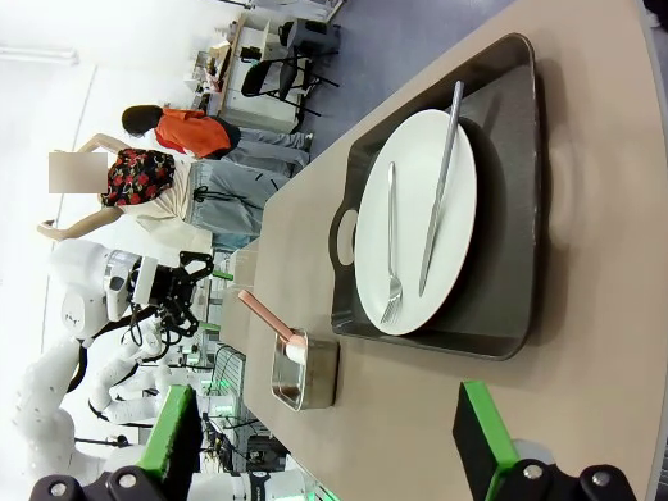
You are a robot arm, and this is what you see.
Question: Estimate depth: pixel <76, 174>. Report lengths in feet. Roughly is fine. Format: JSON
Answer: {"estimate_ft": 6}

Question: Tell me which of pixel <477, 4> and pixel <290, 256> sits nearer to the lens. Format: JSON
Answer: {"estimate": "pixel <290, 256>"}

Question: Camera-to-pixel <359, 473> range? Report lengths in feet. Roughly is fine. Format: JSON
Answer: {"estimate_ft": 2}

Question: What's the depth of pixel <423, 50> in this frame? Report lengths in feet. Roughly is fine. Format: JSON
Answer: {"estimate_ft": 7}

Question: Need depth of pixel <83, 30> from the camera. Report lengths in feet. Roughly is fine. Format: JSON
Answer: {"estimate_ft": 13}

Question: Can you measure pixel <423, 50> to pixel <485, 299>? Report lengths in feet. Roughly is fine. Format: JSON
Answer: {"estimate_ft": 7}

